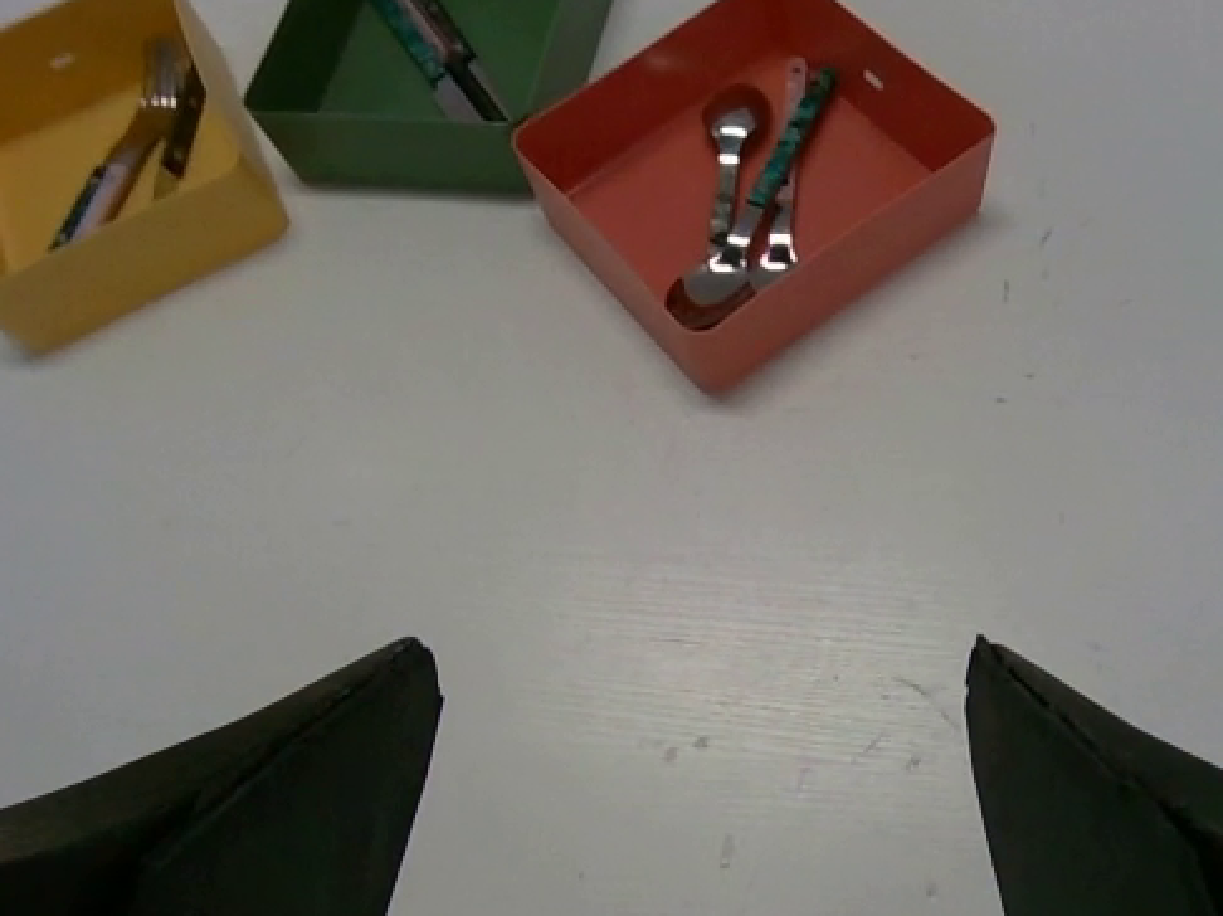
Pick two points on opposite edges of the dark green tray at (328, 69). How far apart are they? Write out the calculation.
Real span ~ 20.3 cm
Opposite edges: (262, 65), (592, 65)
Span in the image = 592 - 262 = 330 px
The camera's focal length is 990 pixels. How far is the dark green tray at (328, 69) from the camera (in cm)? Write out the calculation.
Distance from the camera = focal length * real span / span in the image = 990 * 20.3 / 330 = 60.9 cm
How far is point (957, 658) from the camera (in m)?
0.468
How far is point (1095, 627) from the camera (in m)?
0.465
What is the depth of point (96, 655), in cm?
52.1
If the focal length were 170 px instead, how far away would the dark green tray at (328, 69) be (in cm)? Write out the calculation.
Distance from the camera = focal length * real span / span in the image = 170 * 20.3 / 330 = 10.5 cm
